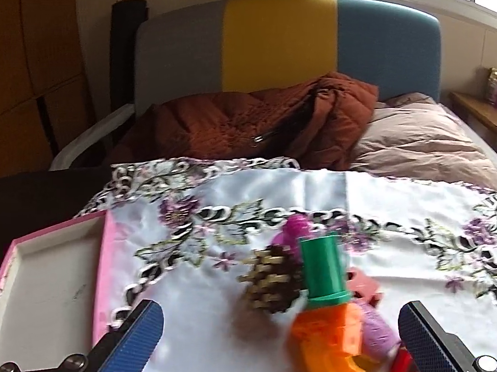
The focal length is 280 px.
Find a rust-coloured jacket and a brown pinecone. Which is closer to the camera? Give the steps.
Rust-coloured jacket: pixel (264, 119), depth ≈ 66.4 cm
Brown pinecone: pixel (271, 279), depth ≈ 23.0 cm
Depths: 23.0 < 66.4
Answer: brown pinecone
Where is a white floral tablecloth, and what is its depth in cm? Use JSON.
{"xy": [443, 311], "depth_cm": 25.2}
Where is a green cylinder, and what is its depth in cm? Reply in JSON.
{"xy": [324, 270], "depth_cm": 22.9}
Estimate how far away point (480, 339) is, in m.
0.219
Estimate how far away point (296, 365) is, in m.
0.215
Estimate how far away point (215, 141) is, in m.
0.639
